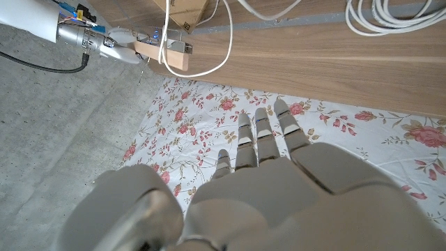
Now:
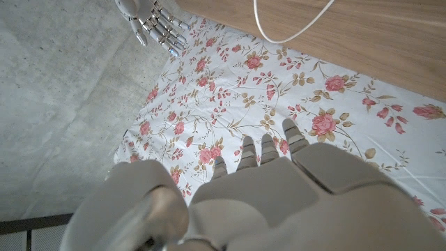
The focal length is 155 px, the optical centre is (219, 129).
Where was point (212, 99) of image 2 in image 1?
[195, 142]
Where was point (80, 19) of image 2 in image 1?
[54, 90]
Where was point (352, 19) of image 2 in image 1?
[294, 62]
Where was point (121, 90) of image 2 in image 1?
[94, 154]
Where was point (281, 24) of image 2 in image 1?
[244, 73]
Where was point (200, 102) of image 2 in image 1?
[183, 147]
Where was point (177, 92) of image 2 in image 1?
[157, 143]
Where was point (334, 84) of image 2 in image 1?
[295, 109]
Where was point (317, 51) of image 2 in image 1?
[275, 88]
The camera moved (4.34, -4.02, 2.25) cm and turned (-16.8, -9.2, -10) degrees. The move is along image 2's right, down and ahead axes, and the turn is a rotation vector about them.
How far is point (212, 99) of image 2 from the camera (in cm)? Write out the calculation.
Same point in image 1: (195, 142)
Lens distortion: small
Corrected for the turn = (195, 142) rotated by (16.8, 9.2, 10) degrees = (222, 94)
Parallax in x = 222 − 212 = 10 px
Pixels from centre = 222 − 219 = 3 px
Depth = (focal length × move right − pixels from centre × move ahead) ÷ parallax = (155 × 4.34 − 3 × 2.25) ÷ 10 = (672.7 − 6.75) ÷ 10 = 665.95 ÷ 10 = 66.6 cm
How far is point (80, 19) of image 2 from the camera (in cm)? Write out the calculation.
Same point in image 1: (54, 90)
Lens distortion: small, but non-square pixels can throw off triangulation
Depth by eye ≈ 69.5 cm
